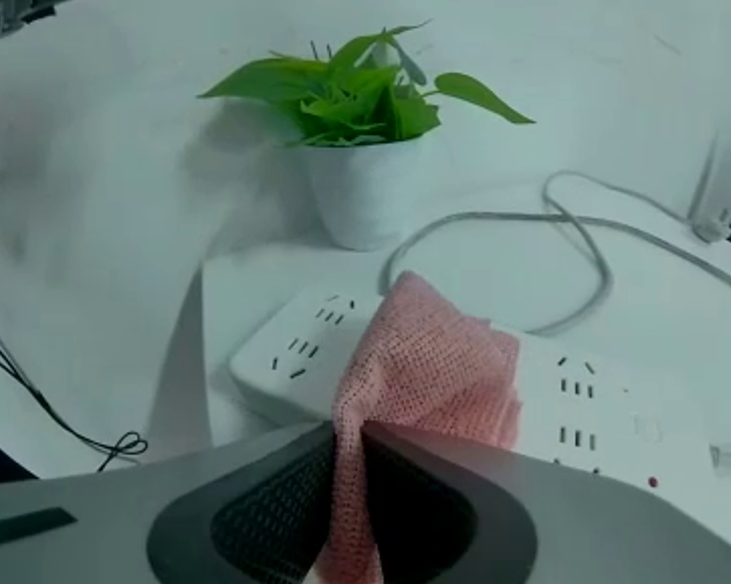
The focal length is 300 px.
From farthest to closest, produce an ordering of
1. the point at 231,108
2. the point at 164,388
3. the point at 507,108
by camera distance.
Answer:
the point at 164,388 > the point at 231,108 > the point at 507,108

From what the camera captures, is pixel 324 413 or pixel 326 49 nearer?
pixel 324 413

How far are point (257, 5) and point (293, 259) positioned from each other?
23.9cm

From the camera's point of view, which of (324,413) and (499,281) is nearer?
(324,413)

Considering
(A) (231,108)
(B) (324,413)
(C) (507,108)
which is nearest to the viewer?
(B) (324,413)

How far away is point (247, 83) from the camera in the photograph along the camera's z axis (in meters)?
0.18

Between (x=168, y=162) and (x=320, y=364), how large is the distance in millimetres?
239

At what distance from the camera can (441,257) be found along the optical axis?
10.49 inches

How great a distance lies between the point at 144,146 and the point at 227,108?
3.28 inches

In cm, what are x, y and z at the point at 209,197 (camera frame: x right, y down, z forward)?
(-15.3, -9.1, 27.0)

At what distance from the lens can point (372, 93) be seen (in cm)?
18.2

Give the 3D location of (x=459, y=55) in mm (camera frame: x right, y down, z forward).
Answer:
(113, -279, 294)

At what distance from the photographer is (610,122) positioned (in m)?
0.48

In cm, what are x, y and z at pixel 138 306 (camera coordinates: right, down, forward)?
(-24.8, 1.9, 28.9)

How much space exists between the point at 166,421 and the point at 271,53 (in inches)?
18.68

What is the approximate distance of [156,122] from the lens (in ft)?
0.70

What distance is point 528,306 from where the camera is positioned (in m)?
0.21

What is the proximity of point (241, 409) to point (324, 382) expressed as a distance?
58 millimetres

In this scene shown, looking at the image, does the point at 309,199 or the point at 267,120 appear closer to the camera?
the point at 267,120

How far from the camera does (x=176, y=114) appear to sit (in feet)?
0.71

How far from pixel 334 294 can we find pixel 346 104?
0.417 feet

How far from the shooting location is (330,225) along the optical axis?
28.0 centimetres

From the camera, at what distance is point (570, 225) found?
1.007ft
